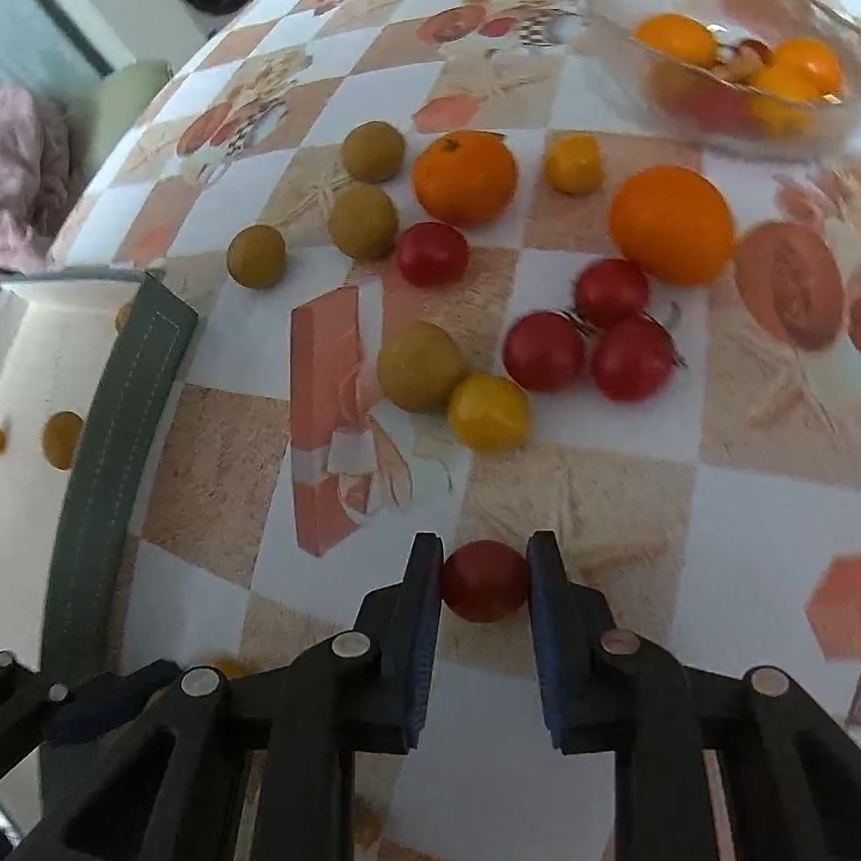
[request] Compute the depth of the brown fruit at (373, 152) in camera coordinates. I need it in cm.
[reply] 17 centimeters
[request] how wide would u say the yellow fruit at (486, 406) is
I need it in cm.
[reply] 2 centimeters
